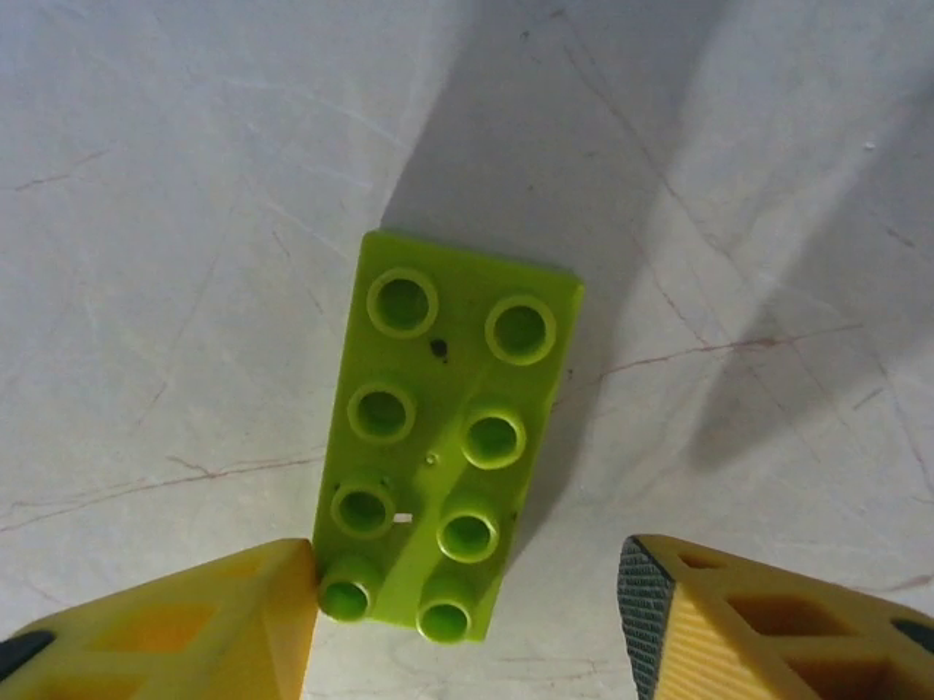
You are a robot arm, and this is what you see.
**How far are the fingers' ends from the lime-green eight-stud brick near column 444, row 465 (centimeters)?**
2.0

